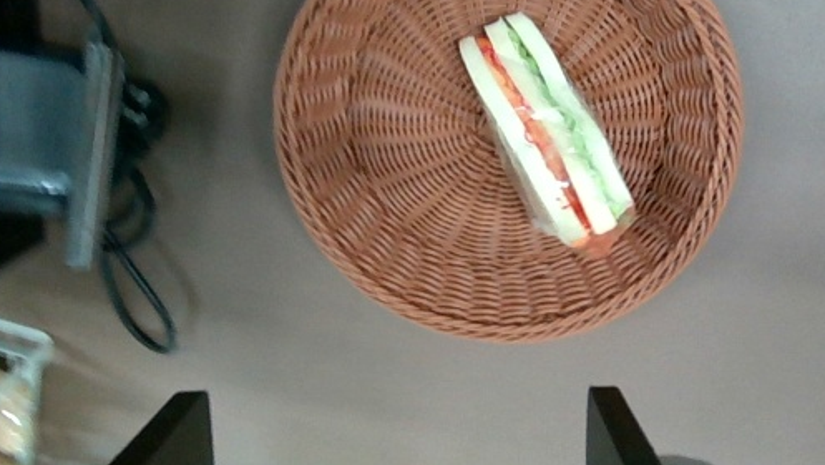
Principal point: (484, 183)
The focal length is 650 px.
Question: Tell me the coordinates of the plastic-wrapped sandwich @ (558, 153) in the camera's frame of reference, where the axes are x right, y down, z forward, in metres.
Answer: (0.041, -0.016, 0.356)

